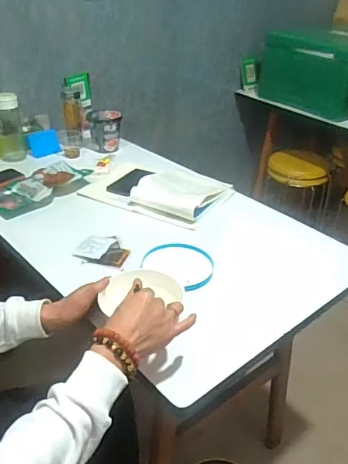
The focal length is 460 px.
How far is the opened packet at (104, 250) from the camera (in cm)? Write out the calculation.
Edge pixels: (79, 245), (128, 256)
Real size ≈ 11.0 cm
Apparent size = √((128 - 79)² + (256 - 245)²) = 50 px
Distance from the camera = focal length · real size / apparent size = 460 · 11.0 / 50 = 101.2 cm
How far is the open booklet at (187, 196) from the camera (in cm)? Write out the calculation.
Edge pixels: (130, 199), (231, 187)
Real size ≈ 26.9 cm
Apparent size = √((231 - 130)² + (199 - 187)²) = 102 px
Distance from the camera = focal length · real size / apparent size = 460 · 26.9 / 102 = 121.3 cm
